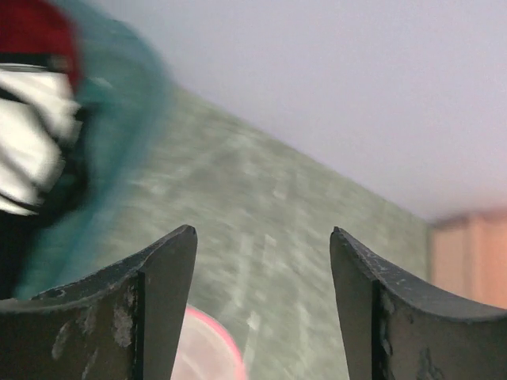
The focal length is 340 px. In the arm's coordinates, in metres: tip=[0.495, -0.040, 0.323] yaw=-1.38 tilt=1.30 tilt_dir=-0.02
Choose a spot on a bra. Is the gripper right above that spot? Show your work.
Bra: pixel (1, 158)
Spot straight below the gripper: (112, 280)
Offset right in the picture ≈ -0.120 m
Offset up in the picture ≈ 0.092 m
Picture right, in the arm's axes = (cos(yaw), sin(yaw)) = (cos(-1.38), sin(-1.38)) = (0.190, -0.982)
Picture up, in the arm's axes = (-sin(yaw), cos(yaw)) = (0.982, 0.190)
Move = offset right × picture right + offset up × picture up = -0.120 × (0.190, -0.982) + 0.092 × (0.982, 0.190) = (0.068, 0.135) m
Goal = tip + move = (0.495, -0.040) + (0.068, 0.135) = (0.563, 0.095) m
Distance to move = √(0.068² + 0.135²) = 0.151 m
Lined up (within 0.02 m)? 0.151 ≥ 0.02, so no
